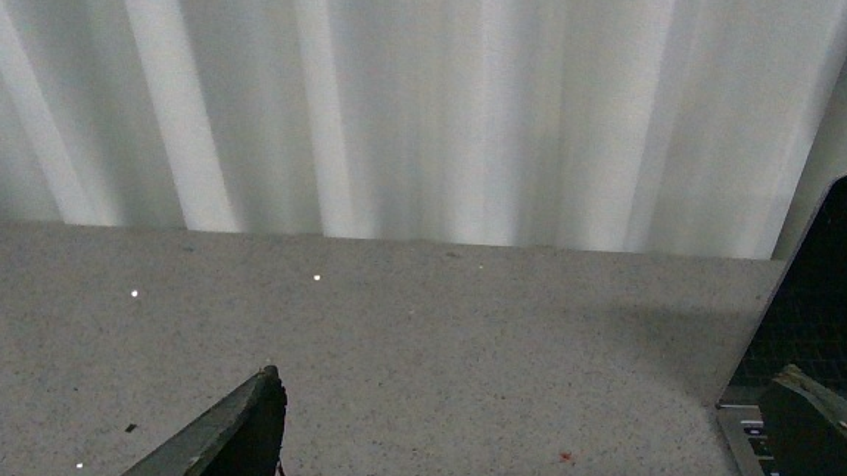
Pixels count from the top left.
the laptop at 816,316 lateral offset from jaws	right by 21.7 centimeters
gripper advance to level with the laptop at 816,316	23.4 centimeters
